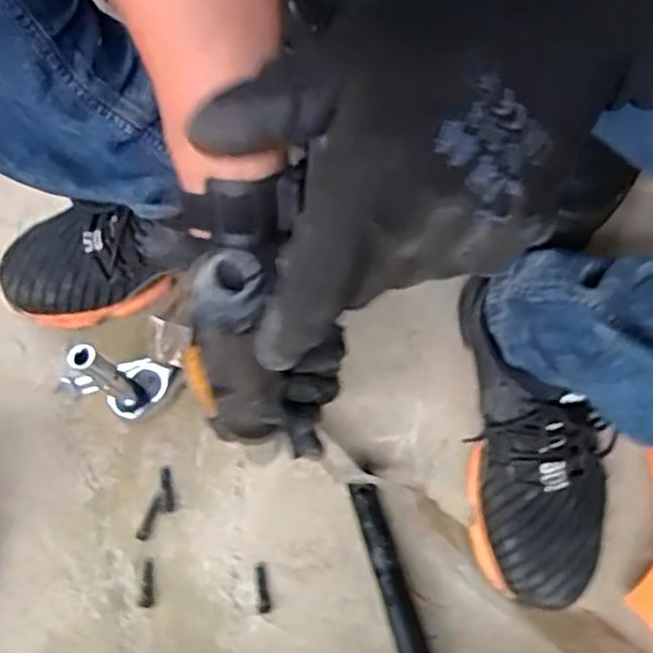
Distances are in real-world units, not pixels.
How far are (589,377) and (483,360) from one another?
100 millimetres

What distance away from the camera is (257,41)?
35.6 centimetres

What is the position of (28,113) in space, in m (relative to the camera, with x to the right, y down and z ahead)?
(-0.191, -0.135, 0.473)

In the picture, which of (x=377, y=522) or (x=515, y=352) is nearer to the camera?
(x=515, y=352)

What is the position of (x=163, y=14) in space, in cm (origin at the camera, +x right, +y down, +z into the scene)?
(-7.4, -14.1, 34.0)

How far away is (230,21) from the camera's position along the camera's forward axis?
1.133ft

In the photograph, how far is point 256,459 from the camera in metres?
0.582

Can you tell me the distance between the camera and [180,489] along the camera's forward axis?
579mm

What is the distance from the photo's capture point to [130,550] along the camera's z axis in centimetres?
56.6

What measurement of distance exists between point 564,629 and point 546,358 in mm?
232

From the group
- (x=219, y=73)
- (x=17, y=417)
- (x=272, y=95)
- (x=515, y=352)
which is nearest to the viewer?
(x=272, y=95)

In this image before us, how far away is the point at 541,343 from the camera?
1.497ft

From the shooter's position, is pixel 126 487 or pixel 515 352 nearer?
pixel 515 352

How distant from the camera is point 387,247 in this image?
21.6 centimetres

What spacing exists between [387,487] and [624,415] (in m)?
0.201

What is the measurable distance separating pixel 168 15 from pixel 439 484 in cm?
39.3

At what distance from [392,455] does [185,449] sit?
17.1cm

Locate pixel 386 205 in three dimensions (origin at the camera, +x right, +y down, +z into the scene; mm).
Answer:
(17, -34, 208)

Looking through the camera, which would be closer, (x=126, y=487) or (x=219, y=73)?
(x=219, y=73)

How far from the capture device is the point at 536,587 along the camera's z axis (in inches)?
19.49

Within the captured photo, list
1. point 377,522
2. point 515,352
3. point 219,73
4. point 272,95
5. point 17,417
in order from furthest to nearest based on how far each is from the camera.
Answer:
point 17,417 > point 377,522 > point 515,352 > point 219,73 > point 272,95

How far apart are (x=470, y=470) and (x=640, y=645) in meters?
0.185

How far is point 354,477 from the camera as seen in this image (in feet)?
1.804
